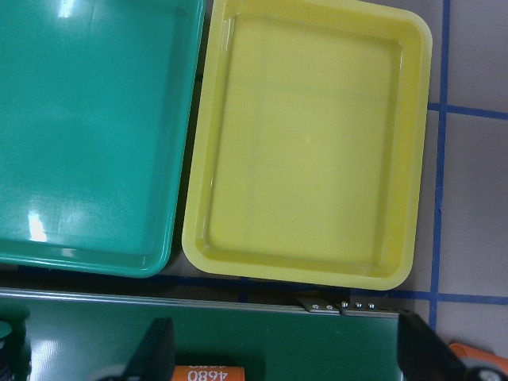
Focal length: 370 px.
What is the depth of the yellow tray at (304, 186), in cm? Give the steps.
Actual span ≈ 26.0 cm
Edge pixels: (198, 127), (421, 150)
Span in pixels = sqrt((421 - 198)^2 + (150 - 127)^2) = 224 px
Depth = focal length * actual span / span in pixels = 370 * 26.0 / 224 = 42.9 cm
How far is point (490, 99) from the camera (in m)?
0.478
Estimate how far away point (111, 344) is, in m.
0.348
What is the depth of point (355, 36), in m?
0.458
